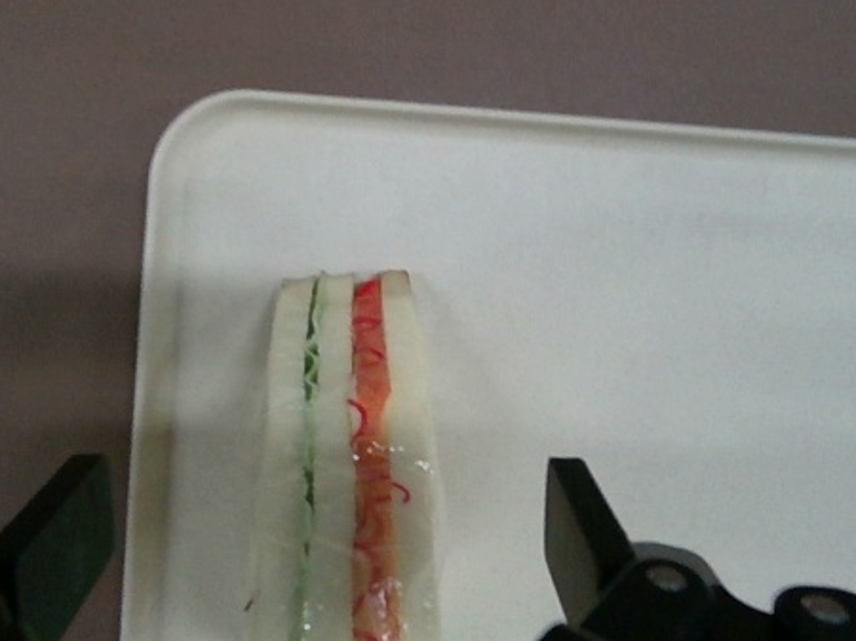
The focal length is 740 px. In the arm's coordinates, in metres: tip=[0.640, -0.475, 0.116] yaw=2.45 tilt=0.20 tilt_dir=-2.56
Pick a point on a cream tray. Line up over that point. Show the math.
Cream tray: pixel (689, 297)
Spot straight below the gripper: (336, 409)
Error right in the picture ~ 0.136 m
Error up in the picture ~ 0.027 m
Picture right, in the arm's axes = (cos(yaw), sin(yaw)) = (cos(2.45), sin(2.45)) = (-0.770, 0.638)
Picture up, in the arm's axes = (-sin(yaw), cos(yaw)) = (-0.638, -0.770)
Move = error right * picture right + error up * picture up = 0.136 * (-0.770, 0.638) + 0.027 * (-0.638, -0.770) = (-0.122, 0.066) m
New position = tip + move = (0.640, -0.475) + (-0.122, 0.066) = (0.518, -0.409) m
Length of the move = sqrt((-0.122)**2 + 0.066**2) = 0.139 m
Lined up before the move (within 0.02 m)? 0.139 >= 0.02, so no
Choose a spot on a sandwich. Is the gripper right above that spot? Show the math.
Sandwich: pixel (356, 506)
Spot straight below the gripper: (336, 409)
Error right in the picture ~ 0.005 m
Error up in the picture ~ -0.023 m
Picture right, in the arm's axes = (cos(yaw), sin(yaw)) = (cos(2.45), sin(2.45)) = (-0.770, 0.638)
Picture up, in the arm's axes = (-sin(yaw), cos(yaw)) = (-0.638, -0.770)
Move = error right * picture right + error up * picture up = 0.005 * (-0.770, 0.638) + (-0.023) * (-0.638, -0.770) = (0.011, 0.021) m
New position = tip + move = (0.640, -0.475) + (0.011, 0.021) = (0.651, -0.454) m
Length of the move = sqrt(0.011**2 + 0.021**2) = 0.024 m
Lined up (within 0.02 m)? 0.024 >= 0.02, so no
